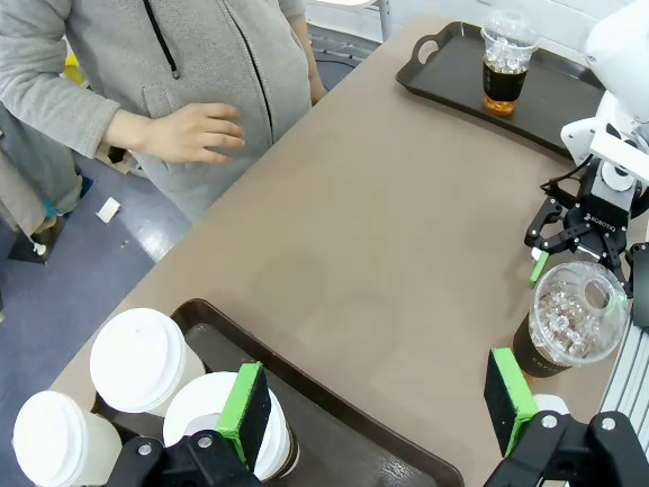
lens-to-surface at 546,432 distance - 8.8 cm
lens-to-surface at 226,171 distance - 68.5 cm
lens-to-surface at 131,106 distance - 54.1 cm
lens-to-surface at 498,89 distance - 57.4 cm
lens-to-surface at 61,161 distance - 173.9 cm
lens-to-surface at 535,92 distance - 65.3 cm
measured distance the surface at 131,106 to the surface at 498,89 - 56.8 cm
